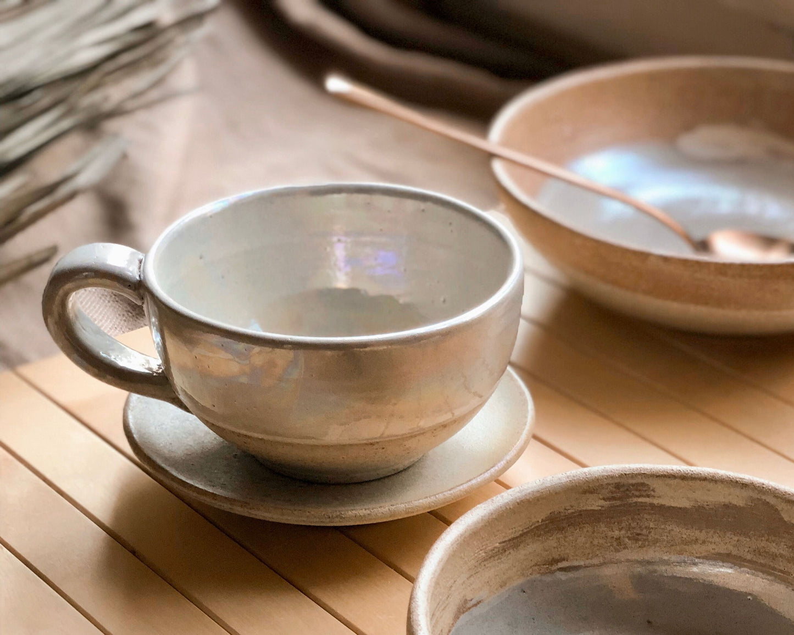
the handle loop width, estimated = 3 centimeters
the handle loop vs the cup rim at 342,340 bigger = the cup rim
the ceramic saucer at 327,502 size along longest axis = 11 centimeters
